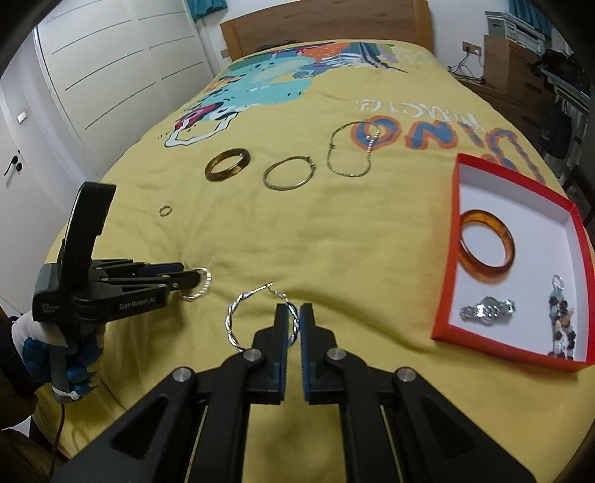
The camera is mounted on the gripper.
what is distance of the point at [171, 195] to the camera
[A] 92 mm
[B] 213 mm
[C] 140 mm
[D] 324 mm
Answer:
D
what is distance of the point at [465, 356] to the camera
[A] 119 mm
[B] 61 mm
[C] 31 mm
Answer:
A
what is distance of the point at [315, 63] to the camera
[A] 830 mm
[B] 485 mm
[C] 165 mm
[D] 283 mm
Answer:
A
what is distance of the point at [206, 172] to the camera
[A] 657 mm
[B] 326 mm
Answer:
B
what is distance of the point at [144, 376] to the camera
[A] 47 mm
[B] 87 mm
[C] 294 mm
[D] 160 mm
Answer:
D
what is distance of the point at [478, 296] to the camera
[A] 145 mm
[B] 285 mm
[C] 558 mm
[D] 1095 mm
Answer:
A
